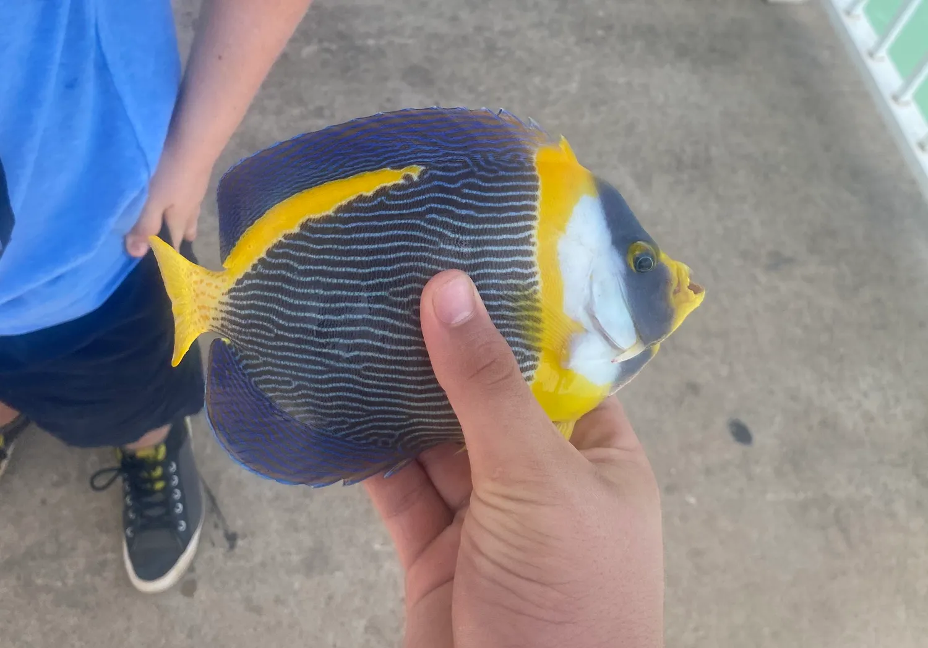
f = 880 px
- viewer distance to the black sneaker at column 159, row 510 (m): 0.965
